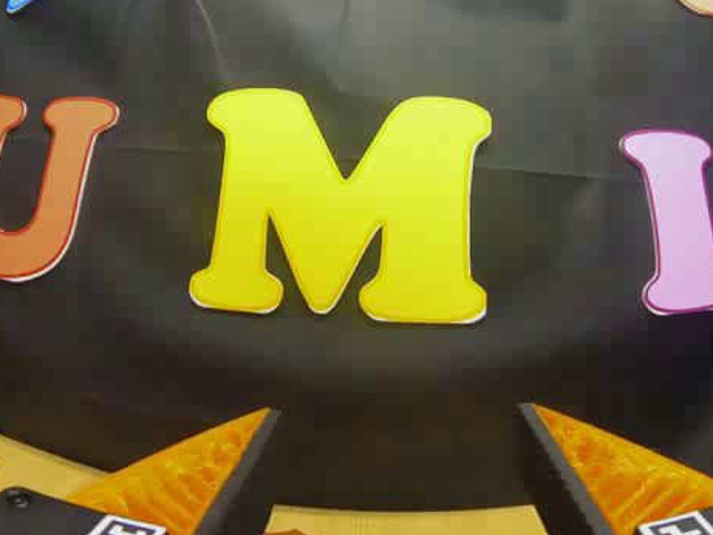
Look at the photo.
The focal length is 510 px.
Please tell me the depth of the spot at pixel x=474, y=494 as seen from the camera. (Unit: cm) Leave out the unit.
64.7
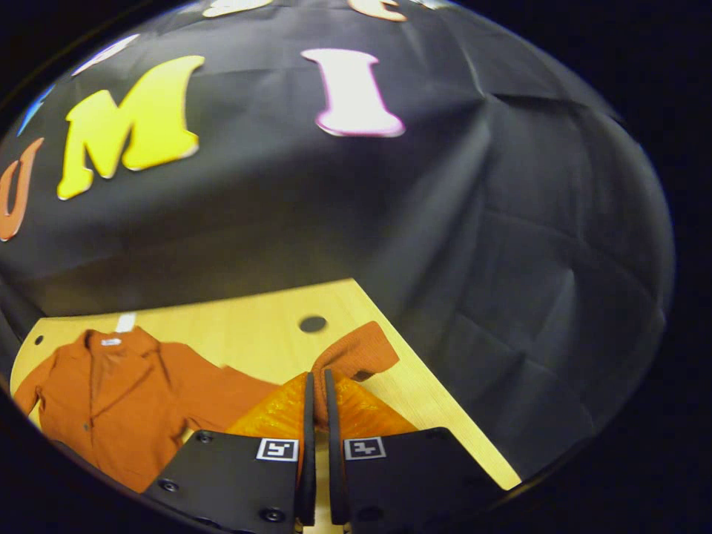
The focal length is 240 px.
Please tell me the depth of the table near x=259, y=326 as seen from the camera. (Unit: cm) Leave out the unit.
41.7
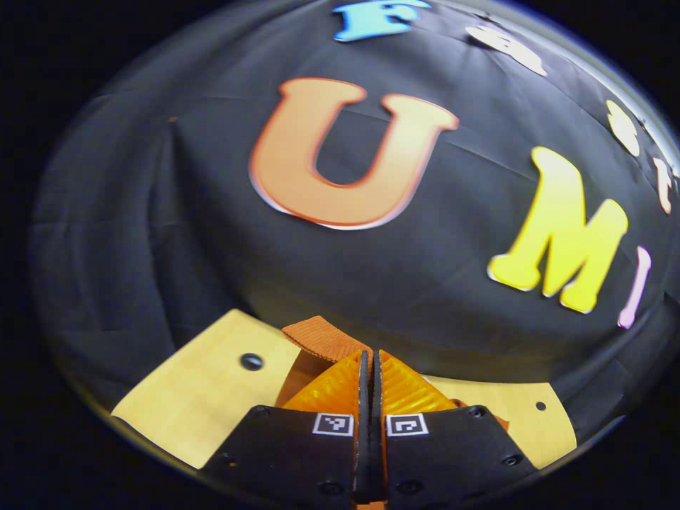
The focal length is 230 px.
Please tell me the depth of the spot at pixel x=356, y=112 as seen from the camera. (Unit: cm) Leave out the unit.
27.9
